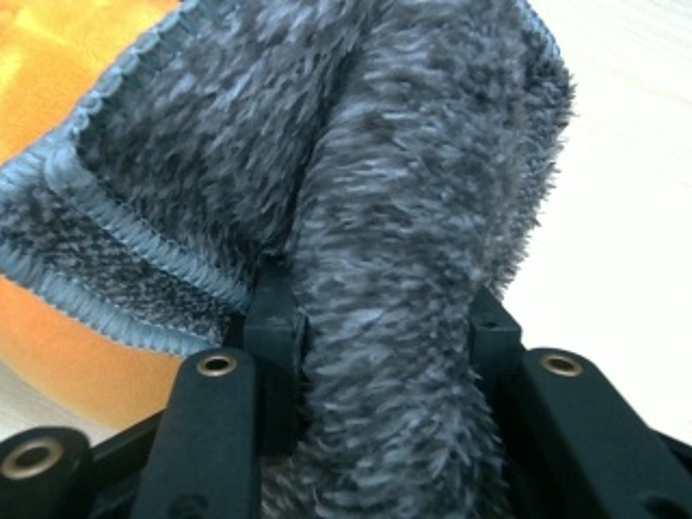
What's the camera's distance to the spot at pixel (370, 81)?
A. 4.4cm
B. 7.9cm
B
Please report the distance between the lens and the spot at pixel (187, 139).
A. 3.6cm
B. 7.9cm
B
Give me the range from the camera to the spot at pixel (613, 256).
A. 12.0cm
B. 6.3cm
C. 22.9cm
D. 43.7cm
C
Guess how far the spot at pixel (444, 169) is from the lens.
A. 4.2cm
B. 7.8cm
B
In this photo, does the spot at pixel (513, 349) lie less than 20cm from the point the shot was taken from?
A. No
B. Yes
B
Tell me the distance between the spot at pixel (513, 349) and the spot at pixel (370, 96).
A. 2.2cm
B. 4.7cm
B
